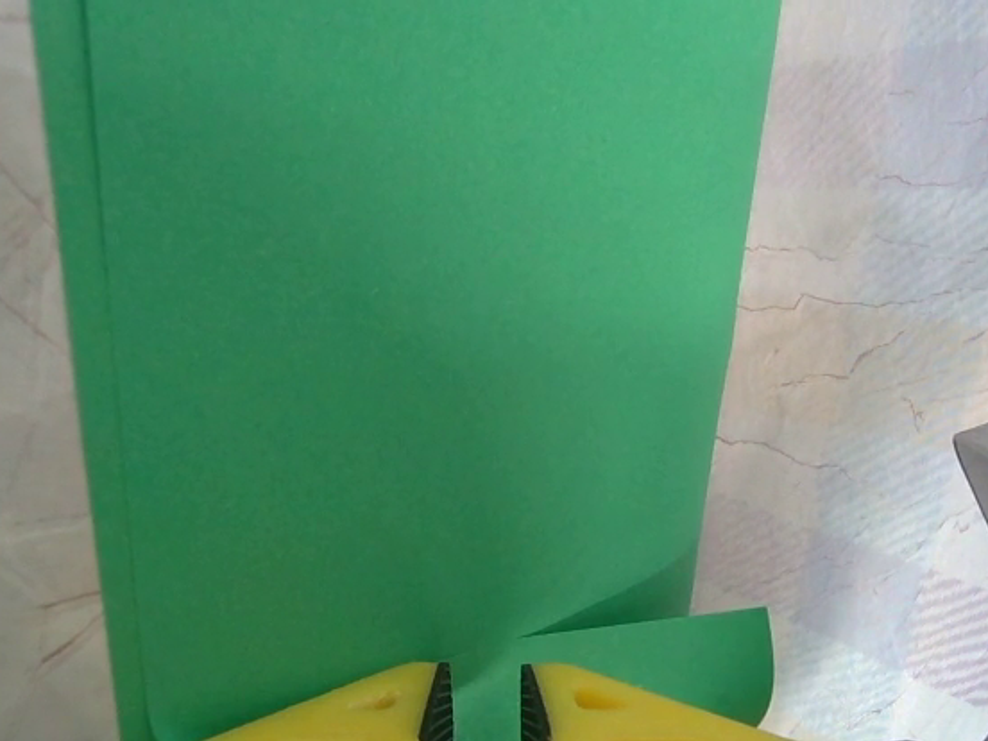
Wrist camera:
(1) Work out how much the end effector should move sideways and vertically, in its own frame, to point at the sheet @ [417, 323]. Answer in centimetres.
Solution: left: 0.8 centimetres / up: 4.9 centimetres
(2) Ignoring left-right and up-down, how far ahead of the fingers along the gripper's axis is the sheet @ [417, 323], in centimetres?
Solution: 0.8 centimetres
